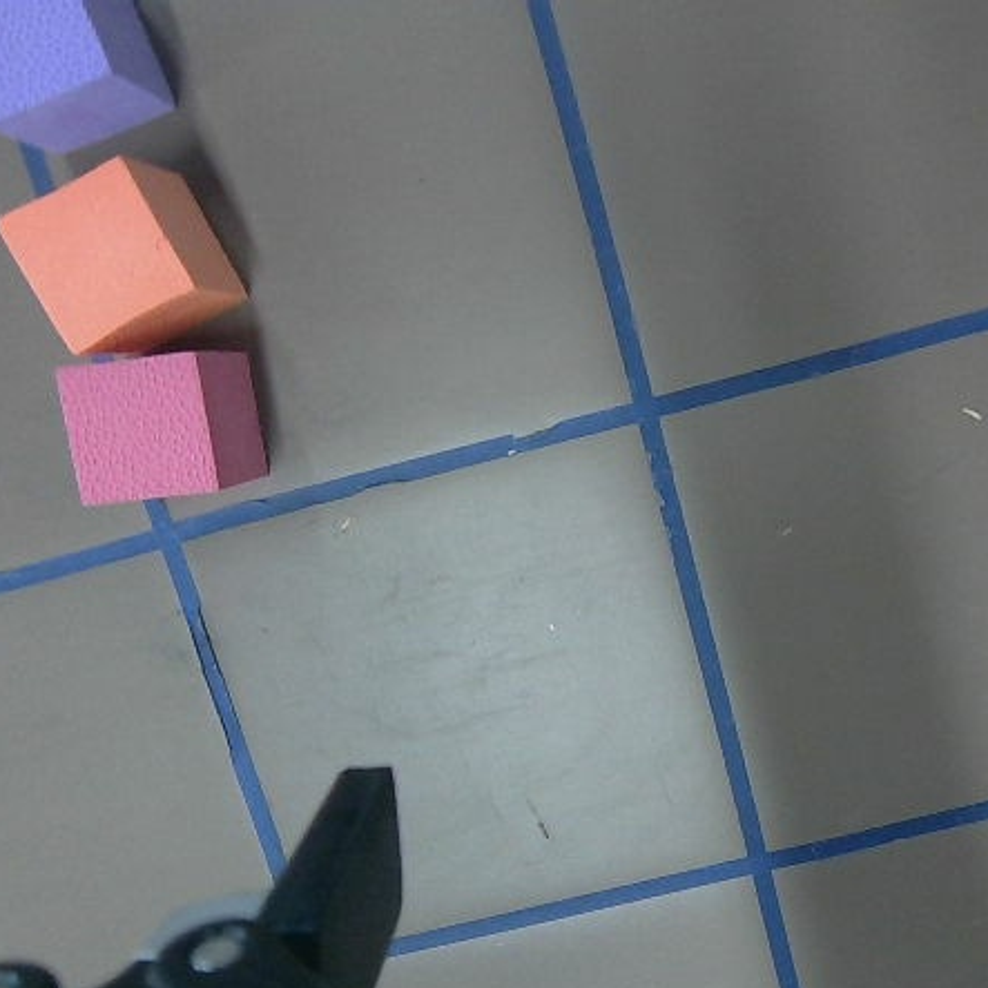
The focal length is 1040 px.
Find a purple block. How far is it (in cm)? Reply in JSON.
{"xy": [59, 76], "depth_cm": 41.0}
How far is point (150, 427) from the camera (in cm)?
43.9
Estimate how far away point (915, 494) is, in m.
0.498
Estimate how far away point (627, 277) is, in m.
0.481
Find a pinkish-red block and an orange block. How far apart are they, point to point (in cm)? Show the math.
Pinkish-red block: at (161, 424), depth ≈ 43.9 cm
Orange block: at (117, 250), depth ≈ 42.7 cm
Gap in the image plane ≈ 7.1 cm
Depth gap = 43.9 - 42.7 = 1.2 cm
Straight-line distance = √(gap in the image plane² + depth gap²) = √(7.1² + 1.2²) = 7.2 cm
